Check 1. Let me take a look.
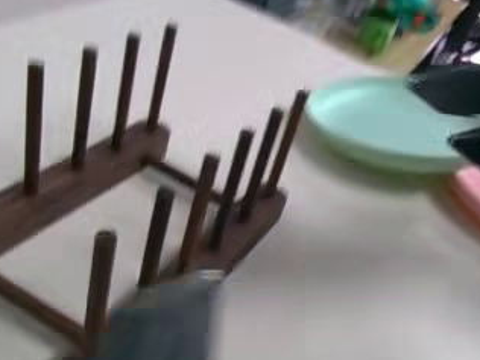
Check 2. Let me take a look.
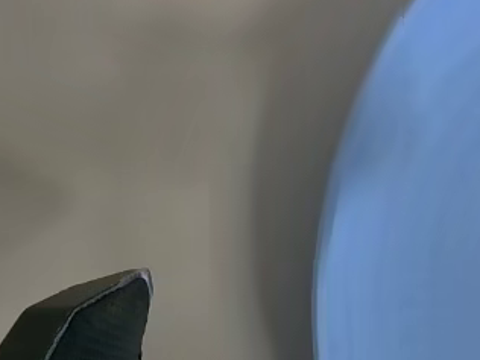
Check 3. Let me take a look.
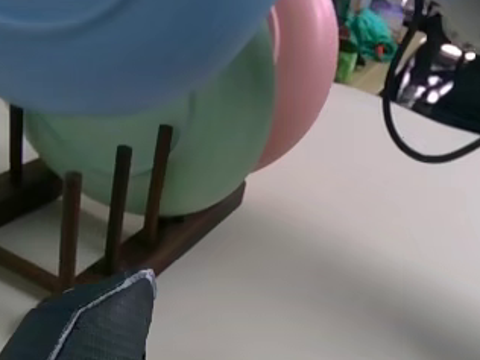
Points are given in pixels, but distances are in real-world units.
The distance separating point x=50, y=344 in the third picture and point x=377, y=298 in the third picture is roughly 31 cm.
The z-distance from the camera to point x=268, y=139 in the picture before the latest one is 13 cm.
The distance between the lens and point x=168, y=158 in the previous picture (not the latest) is 13 cm.
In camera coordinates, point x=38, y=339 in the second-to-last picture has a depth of 7 cm.
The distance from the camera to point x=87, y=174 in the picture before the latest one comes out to 12 cm.
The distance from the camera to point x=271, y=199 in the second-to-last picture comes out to 13 cm.
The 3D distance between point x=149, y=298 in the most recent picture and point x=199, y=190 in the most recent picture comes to 25 cm.
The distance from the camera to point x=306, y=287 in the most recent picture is 35 cm.
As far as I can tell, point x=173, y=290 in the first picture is 9 cm from the camera.
